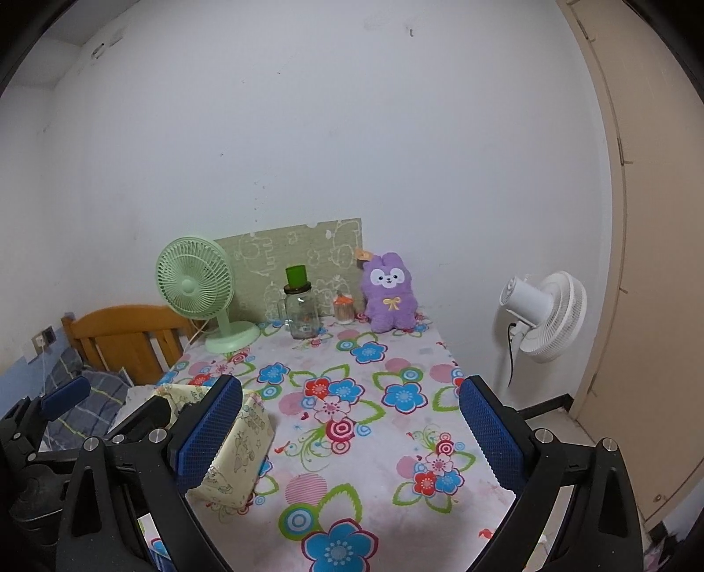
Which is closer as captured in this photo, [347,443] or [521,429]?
[521,429]

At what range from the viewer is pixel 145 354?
86.4 centimetres

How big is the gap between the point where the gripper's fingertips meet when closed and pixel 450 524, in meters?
0.27

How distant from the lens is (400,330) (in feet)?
2.29

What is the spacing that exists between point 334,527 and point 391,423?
0.656 feet

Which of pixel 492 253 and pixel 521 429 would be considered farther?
pixel 492 253

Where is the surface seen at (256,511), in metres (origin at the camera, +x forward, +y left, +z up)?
(0.260, 0.121, -0.274)

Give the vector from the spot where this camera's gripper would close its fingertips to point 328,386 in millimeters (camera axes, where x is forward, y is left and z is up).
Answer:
(388, 44, -130)

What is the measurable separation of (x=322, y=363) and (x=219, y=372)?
0.848 ft

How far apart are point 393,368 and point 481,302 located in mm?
484

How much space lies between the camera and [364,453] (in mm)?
353

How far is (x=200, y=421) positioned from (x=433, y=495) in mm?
320

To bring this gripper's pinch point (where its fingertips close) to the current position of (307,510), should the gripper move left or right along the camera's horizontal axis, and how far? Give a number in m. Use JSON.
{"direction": "left", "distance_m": 0.055}

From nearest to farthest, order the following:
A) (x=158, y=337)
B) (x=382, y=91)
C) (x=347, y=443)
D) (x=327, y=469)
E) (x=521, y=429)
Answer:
(x=521, y=429), (x=327, y=469), (x=347, y=443), (x=382, y=91), (x=158, y=337)

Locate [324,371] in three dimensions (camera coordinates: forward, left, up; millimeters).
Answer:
(567, 55, -149)

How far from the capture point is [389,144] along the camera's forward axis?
0.67 m

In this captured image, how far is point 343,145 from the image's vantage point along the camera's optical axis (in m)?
0.67

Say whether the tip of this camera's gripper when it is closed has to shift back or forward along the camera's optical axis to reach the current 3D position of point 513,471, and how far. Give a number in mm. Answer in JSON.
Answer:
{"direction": "back", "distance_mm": 70}

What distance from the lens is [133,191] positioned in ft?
2.20

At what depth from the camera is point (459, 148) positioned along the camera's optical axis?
26.23 inches

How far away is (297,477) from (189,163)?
34.30 inches

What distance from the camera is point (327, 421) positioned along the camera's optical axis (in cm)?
42.5

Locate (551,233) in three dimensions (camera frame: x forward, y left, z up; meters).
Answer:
(0.750, -0.719, 0.244)

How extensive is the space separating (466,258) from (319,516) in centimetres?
78.1

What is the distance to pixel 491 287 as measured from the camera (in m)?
0.83

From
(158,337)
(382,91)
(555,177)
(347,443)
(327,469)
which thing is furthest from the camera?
(158,337)

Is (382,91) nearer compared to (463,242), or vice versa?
(382,91)
